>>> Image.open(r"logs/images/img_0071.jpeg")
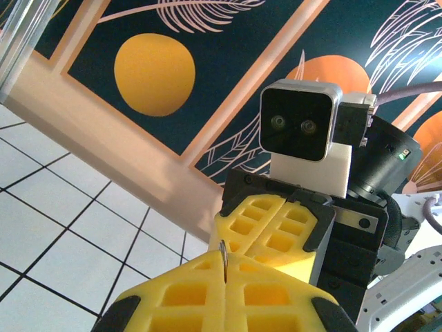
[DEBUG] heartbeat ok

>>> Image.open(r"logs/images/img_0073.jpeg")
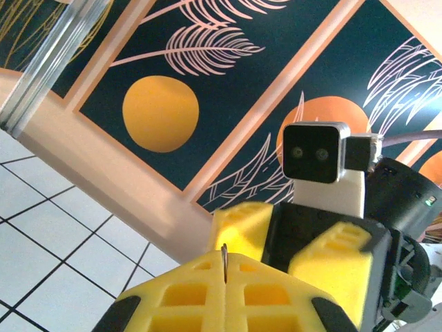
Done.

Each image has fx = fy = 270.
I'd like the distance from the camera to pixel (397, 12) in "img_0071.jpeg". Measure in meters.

0.578

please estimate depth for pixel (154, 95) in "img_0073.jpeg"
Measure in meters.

0.628

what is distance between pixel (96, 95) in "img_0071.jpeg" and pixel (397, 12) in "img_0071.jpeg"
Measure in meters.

0.682

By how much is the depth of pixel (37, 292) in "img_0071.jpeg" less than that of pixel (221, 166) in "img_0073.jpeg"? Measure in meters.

0.357

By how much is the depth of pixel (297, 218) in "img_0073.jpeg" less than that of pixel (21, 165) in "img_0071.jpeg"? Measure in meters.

0.246

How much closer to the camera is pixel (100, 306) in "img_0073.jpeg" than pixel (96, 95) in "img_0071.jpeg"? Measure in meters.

0.231

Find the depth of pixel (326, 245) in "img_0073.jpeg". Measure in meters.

0.129

